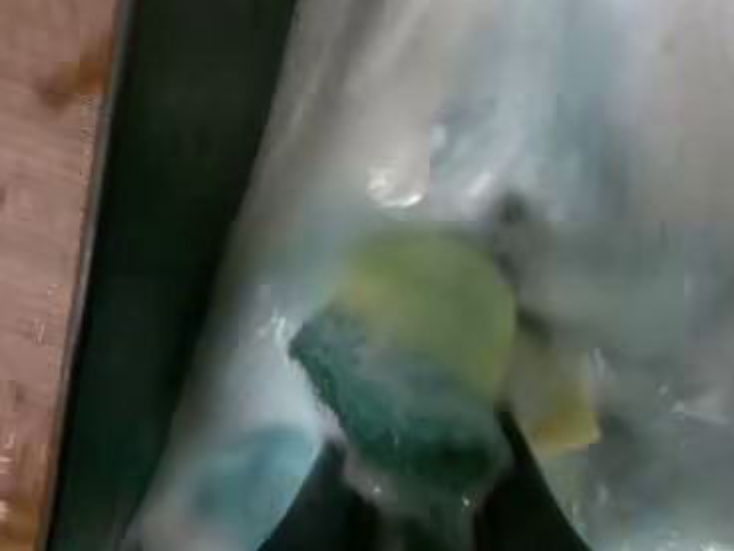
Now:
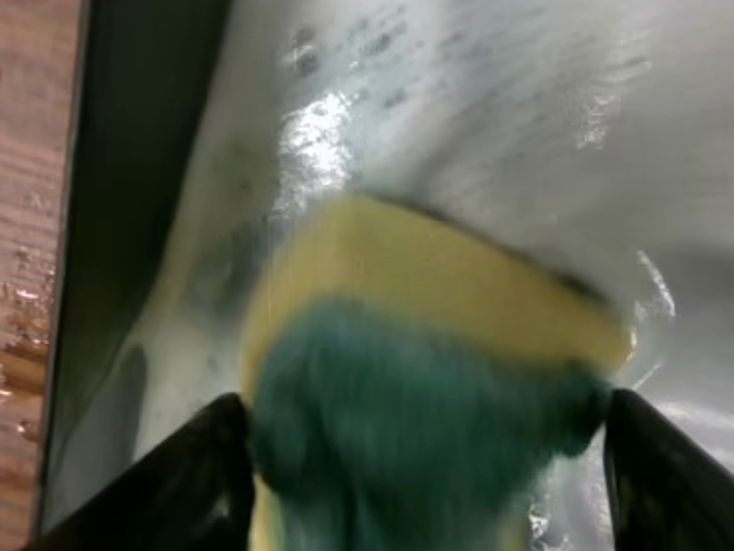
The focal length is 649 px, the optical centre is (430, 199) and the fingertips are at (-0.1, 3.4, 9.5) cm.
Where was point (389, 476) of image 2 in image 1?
out of view
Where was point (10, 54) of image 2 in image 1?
[18, 174]
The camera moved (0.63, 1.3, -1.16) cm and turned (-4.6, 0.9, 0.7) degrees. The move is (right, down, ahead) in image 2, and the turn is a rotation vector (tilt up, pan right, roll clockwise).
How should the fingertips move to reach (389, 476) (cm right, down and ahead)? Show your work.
Match in image 1: out of view, so can't triangulate
Estimated depth ≈ 8.3 cm
Right of the camera = (x - centre x) × depth / focal length = (389 - 430) × 8.3 / 649 = -0.5 cm
Down from the camera = (y - centre y) × depth / focal length = (476 - 199) × 8.3 / 649 = 3.5 cm
From the fingertips = (right, down, depth) - fingertips = (-0.5, 3.5, 8.3) - (-0.1, 3.4, 9.5) = (-0.4, 0.1, -1.2) cm
Between the fingers? yes
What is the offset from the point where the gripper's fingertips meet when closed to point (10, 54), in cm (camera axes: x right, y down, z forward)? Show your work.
Match in image 1: (18, 174)
Lens distortion: small
Without the rotation = (18, 174) rotated by (4.6, -0.9, -0.7) degrees = (0, 126)
Disparity in y = 126 - 54 = 72 px
Pixels from centre = 126 - 199 = -73 px
Depth = (focal length × move down - pixels from centre × move ahead) / disparity = (649 × 1.3 - (-73) × (-1.16)) / 72 = (843.7 - 84.68) / 72 = 759.02 / 72 = 10.5 cm
Right of the camera = (x - centre x) × depth / focal length = (10 - 430) × 10.5 / 649 = -6.8 cm
Down from the camera = (y - centre y) × depth / focal length = (54 - 199) × 10.5 / 649 = -2.3 cm
From the fingertips = (right, down, depth) - fingertips = (-6.8, -2.3, 10.5) - (-0.1, 3.4, 9.5) = (-6.7, -5.7, 1.0) cm
Between the fingers? no
